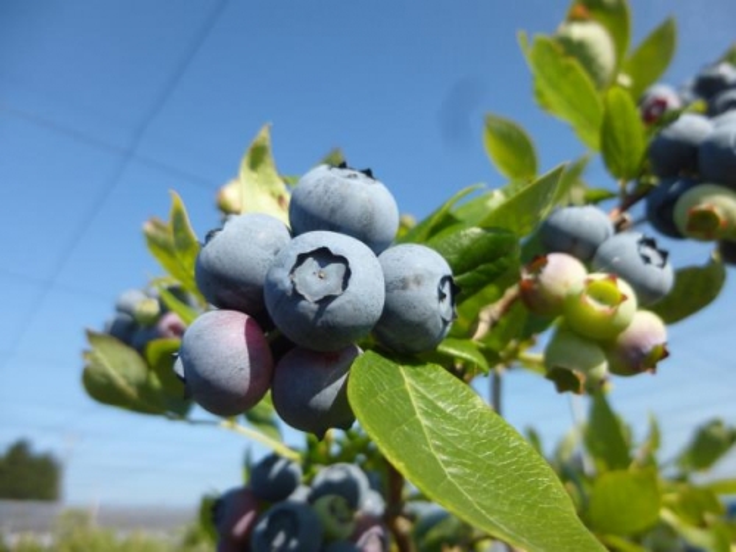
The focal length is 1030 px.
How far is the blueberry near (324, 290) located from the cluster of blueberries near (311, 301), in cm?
0.2 cm.

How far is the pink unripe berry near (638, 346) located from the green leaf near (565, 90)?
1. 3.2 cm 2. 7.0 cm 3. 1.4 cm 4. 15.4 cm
2

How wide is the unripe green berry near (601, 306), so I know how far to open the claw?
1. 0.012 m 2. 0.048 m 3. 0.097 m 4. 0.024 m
1

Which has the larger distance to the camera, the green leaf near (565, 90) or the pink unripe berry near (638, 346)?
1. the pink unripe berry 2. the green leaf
2

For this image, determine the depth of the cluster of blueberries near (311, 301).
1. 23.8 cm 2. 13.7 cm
2

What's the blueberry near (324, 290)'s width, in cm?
1.6 cm.

